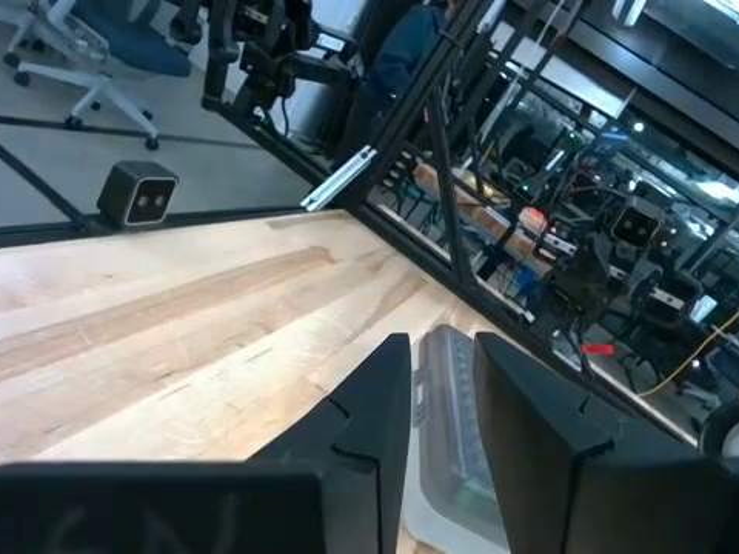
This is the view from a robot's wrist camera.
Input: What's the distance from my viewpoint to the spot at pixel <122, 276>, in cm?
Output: Maybe 38.0 centimetres.
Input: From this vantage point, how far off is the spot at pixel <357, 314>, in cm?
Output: The depth is 53.9 centimetres.
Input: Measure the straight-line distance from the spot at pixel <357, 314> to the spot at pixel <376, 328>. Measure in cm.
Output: They're about 2.5 centimetres apart.
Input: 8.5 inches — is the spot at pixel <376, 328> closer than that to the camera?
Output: no
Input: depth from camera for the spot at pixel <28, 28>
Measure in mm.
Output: 2478 millimetres or so.
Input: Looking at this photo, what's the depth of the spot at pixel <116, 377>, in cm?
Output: 30.1 centimetres, roughly.
